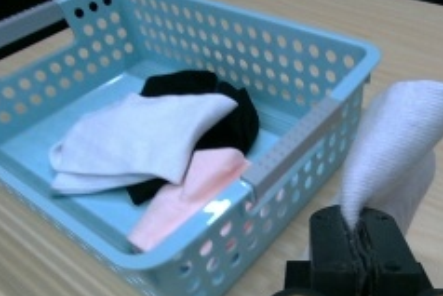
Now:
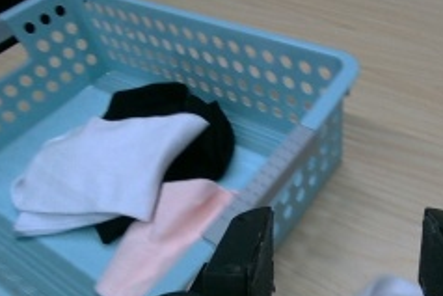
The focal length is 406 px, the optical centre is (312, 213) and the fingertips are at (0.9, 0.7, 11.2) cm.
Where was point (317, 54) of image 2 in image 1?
[344, 44]
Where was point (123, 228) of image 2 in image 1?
[154, 190]
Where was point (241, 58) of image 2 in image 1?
[272, 48]
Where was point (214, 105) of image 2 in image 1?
[243, 91]
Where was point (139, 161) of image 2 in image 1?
[174, 130]
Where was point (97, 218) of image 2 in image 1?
[131, 180]
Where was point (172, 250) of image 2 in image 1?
[199, 209]
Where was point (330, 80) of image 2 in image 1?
[352, 68]
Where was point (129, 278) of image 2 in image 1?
[159, 230]
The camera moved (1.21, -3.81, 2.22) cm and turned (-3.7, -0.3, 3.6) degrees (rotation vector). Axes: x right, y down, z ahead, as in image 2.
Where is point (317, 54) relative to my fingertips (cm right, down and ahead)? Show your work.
In image 1: (344, 44)
Lens distortion: small
Corrected for the turn = (344, 44) rotated by (3.7, 0.3, -3.6) degrees = (335, 10)
Disparity in y = 10 - 54 = -44 px
Pixels from centre = 10 - 213 = -203 px
Depth = (focal length · move down - pixels from centre · move ahead) / disparity = (406 · (-3.81) - (-203) · 2.22) / (-44) = (-1546.86 - (-450.66)) / (-44) = -1096.2 / (-44) = 24.9 cm
Right of the camera = (x - centre x) · depth / focal length = (317 - 312) · 24.9 / 406 = 0.3 cm
Down from the camera = (y - centre y) · depth / focal length = (54 - 213) · 24.9 / 406 = -9.8 cm
From the fingertips = (right, down, depth) - fingertips = (0.3, -9.8, 24.9) - (0.9, 0.7, 11.2) = (-0.6, -10.5, 13.7) cm
Between the fingers? no
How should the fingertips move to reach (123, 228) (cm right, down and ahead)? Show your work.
In image 1: (154, 190)
Lens distortion: small
Corrected for the turn = (154, 190) rotated by (3.7, 0.3, -3.6) degrees = (154, 174)
Disparity in y = 174 - 228 = -54 px
Pixels from centre = 174 - 213 = -39 px
Depth = (focal length · move down - pixels from centre · move ahead) / disparity = (406 · (-3.81) - (-39) · 2.22) / (-54) = (-1546.86 - (-86.58)) / (-54) = -1460.28 / (-54) = 27.0 cm
Right of the camera = (x - centre x) · depth / focal length = (123 - 312) · 27.0 / 406 = -12.6 cm
Down from the camera = (y - centre y) · depth / focal length = (228 - 213) · 27.0 / 406 = 1.0 cm
From the fingertips = (right, down, depth) - fingertips = (-12.6, 1.0, 27.0) - (0.9, 0.7, 11.2) = (-13.5, 0.3, 15.8) cm
Between the fingers? no
